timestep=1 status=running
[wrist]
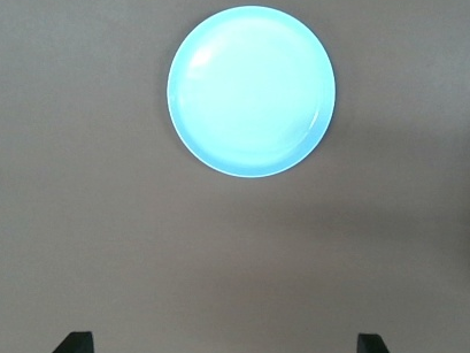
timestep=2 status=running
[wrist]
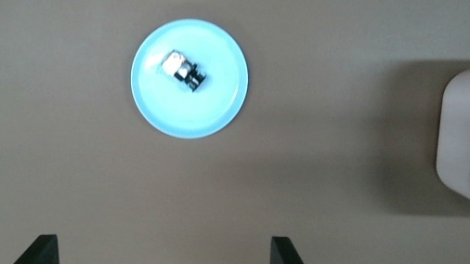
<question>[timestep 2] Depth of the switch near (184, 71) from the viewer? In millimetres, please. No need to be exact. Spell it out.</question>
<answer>five hundred sixty-eight millimetres</answer>
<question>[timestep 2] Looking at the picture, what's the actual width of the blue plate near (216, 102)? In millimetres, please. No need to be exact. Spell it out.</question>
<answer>one hundred eighty-seven millimetres</answer>
